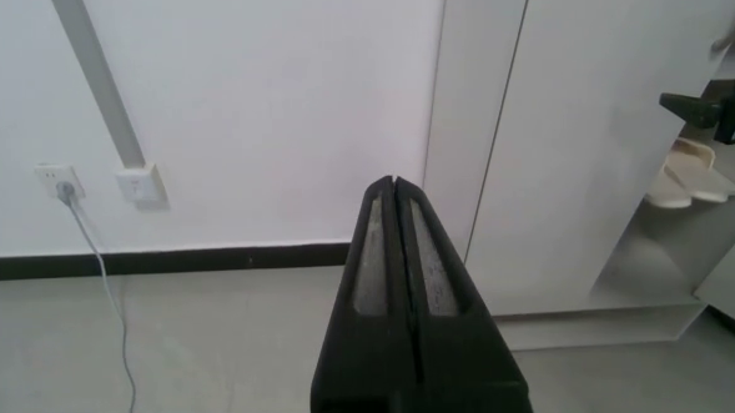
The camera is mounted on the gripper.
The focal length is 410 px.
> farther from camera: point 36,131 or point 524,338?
point 524,338
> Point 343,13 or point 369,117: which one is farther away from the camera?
point 369,117
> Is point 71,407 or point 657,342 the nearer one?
point 71,407
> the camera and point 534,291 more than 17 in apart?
yes
